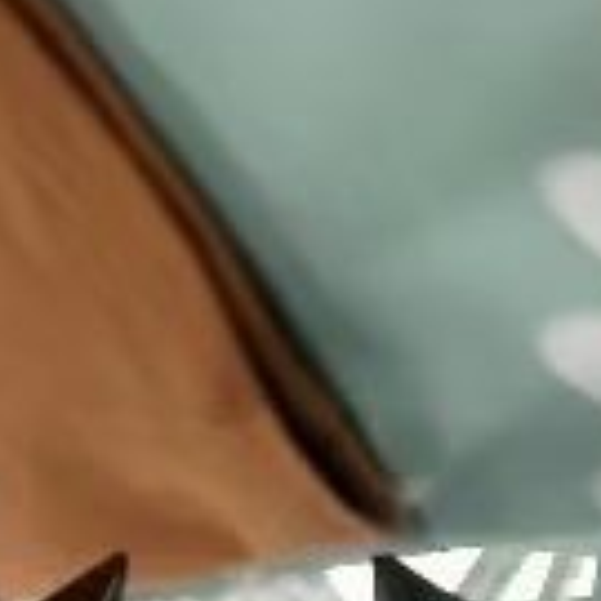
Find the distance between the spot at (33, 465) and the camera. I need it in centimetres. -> ~25.0 centimeters
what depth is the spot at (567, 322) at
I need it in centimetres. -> ~15.0 centimeters
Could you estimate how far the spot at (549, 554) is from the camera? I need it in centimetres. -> ~17.3 centimeters
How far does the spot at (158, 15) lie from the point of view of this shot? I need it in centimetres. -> ~16.0 centimeters
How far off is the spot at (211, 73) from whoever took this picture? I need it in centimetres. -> ~16.0 centimeters
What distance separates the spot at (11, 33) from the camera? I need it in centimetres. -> ~18.3 centimeters
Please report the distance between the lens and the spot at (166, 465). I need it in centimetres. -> ~22.0 centimeters
